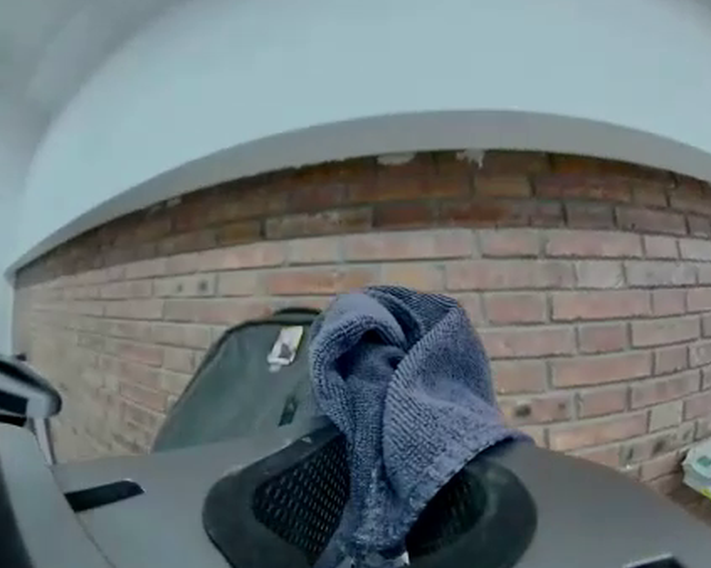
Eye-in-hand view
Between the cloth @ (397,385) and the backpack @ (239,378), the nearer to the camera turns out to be the cloth.
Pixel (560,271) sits 0.37 m from the camera.
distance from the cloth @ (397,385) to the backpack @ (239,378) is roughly 0.35 m
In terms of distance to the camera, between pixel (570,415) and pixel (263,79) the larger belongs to pixel (263,79).
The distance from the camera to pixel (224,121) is 0.42 m.
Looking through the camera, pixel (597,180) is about 0.36 m away.
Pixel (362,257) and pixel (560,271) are 0.36 m apart.
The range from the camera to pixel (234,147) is 0.41 m.
